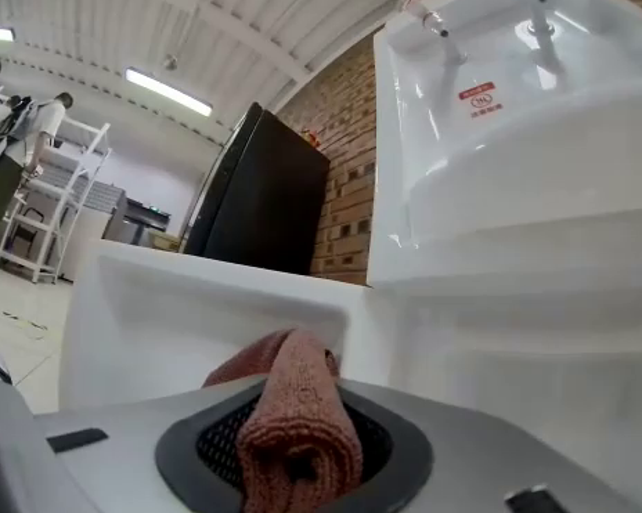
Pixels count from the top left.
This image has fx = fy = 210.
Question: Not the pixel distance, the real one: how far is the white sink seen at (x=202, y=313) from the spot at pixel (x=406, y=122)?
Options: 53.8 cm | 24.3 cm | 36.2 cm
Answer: 24.3 cm

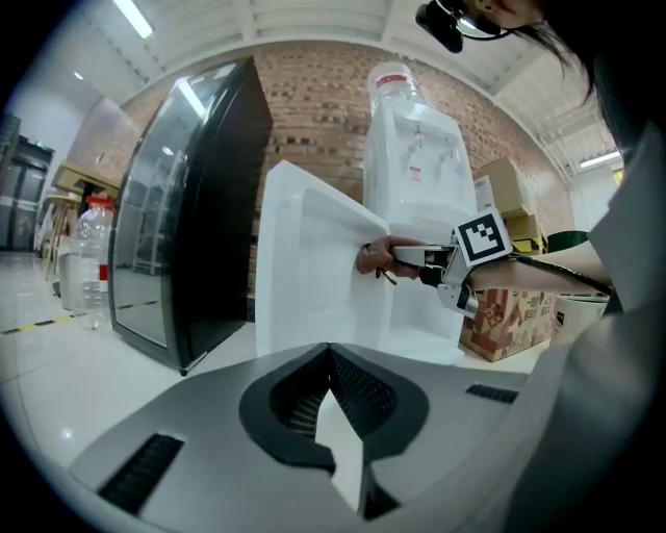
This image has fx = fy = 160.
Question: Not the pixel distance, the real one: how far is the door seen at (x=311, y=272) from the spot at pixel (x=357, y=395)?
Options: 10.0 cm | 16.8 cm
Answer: 16.8 cm

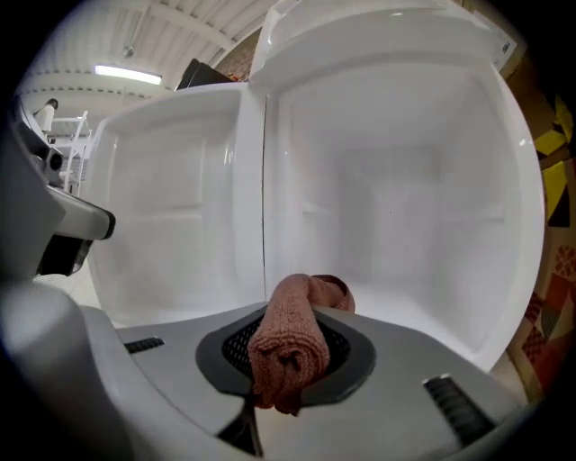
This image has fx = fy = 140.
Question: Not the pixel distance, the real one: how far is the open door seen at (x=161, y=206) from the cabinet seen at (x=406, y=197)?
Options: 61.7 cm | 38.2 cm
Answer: 38.2 cm

